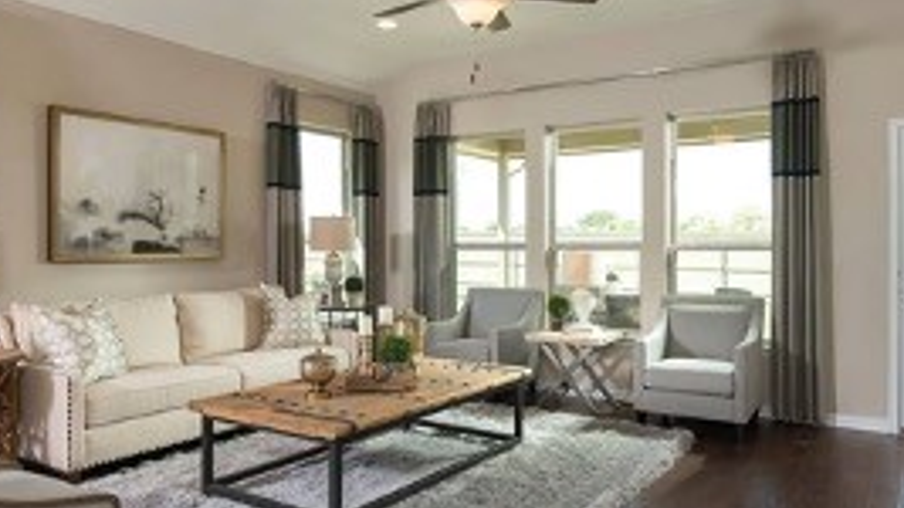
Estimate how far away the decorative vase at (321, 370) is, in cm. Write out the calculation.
Edges: (319, 346), (319, 394)
Physical span ≈ 24.0 cm
Span in the image = 394 - 346 = 48 px
Focal length ≈ 740 px
Depth = focal length × physical span / span in the image = 740 × 24.0 / 48 = 370.0 cm
